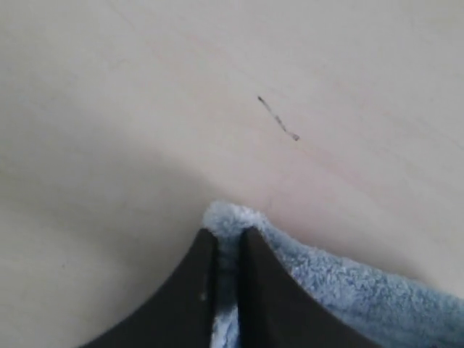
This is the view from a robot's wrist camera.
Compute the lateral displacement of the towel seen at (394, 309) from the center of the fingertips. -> right by 5.1 cm
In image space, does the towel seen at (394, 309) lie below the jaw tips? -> yes
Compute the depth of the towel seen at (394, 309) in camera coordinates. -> ~11.1 cm
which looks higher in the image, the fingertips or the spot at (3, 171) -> the spot at (3, 171)
